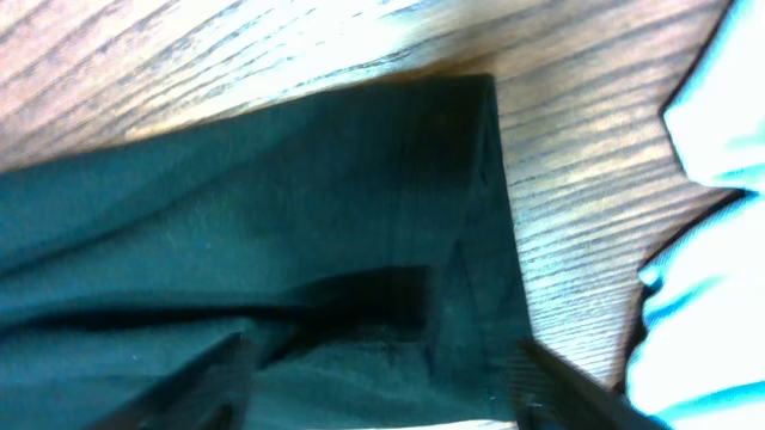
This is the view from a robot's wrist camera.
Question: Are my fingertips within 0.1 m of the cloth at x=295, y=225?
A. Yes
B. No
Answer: A

